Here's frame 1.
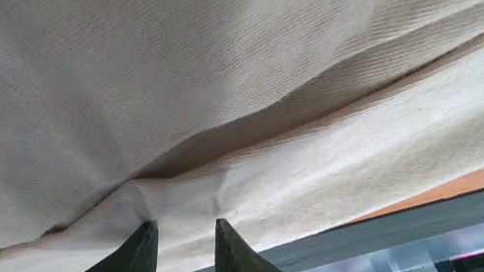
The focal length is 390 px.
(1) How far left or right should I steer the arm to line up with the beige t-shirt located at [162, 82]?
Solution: Left: 0.4 cm.
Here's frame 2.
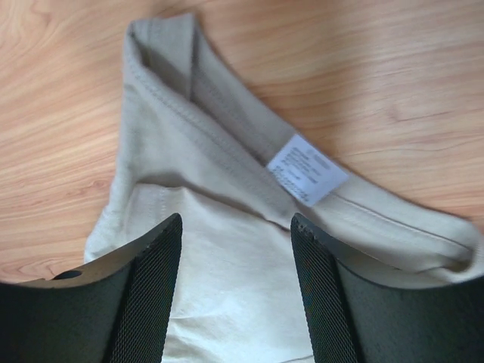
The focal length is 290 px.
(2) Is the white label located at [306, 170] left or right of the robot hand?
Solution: Right.
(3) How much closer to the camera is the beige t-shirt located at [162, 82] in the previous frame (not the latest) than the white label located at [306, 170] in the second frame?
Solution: 6.7 cm.
